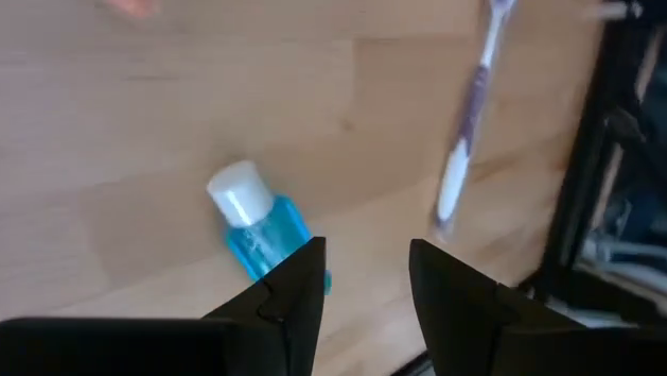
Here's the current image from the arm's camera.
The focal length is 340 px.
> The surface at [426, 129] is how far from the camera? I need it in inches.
8.8
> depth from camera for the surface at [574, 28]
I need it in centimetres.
29.3
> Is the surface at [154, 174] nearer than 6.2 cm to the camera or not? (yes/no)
no
